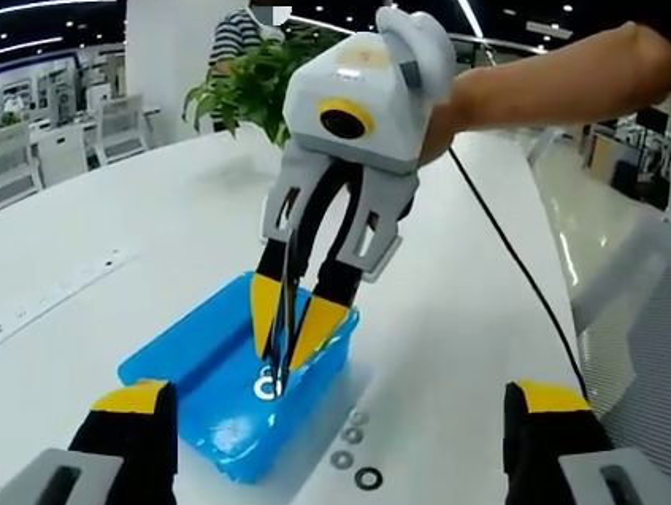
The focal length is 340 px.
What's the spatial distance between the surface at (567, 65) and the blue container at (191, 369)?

around 41.2 cm

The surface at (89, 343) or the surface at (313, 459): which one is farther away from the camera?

the surface at (89, 343)

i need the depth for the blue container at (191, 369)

around 26.0 cm

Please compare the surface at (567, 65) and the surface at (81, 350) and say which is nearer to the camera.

the surface at (567, 65)

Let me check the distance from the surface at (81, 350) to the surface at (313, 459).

around 25.5 cm

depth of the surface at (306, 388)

around 22.3 cm

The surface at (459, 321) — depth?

around 34.3 cm

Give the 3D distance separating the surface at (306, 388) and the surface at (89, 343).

around 24.1 cm

